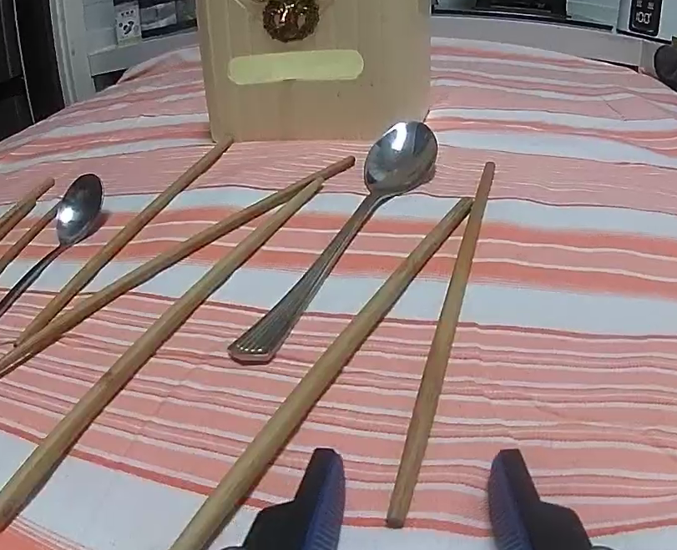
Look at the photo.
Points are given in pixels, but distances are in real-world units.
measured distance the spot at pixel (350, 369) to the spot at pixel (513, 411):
52 millimetres
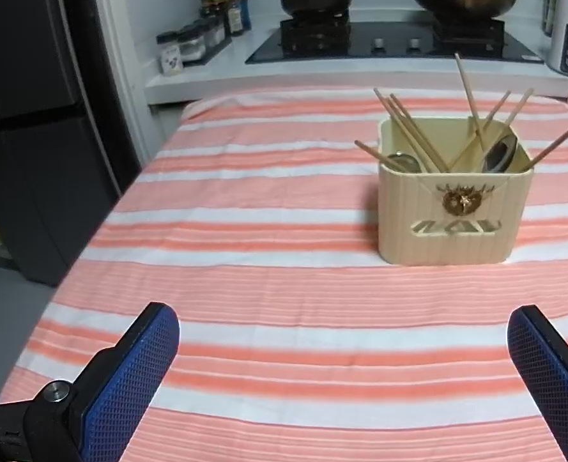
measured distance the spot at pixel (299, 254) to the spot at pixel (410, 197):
157 millimetres
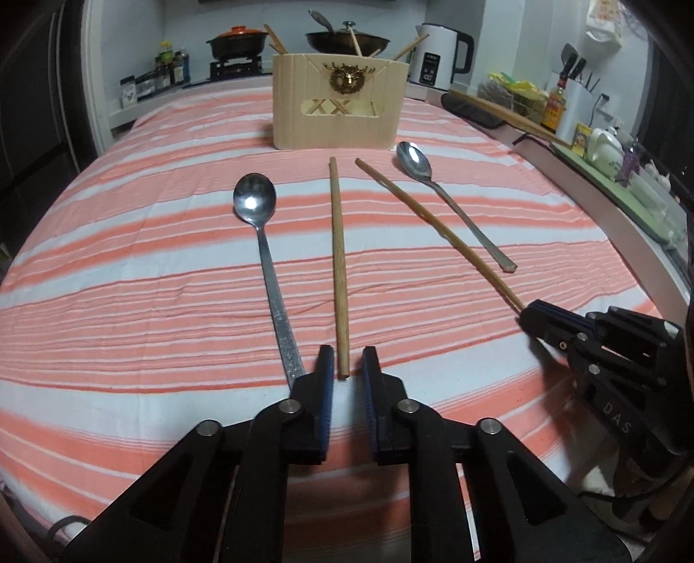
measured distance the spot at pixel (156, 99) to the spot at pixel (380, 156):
746 millimetres
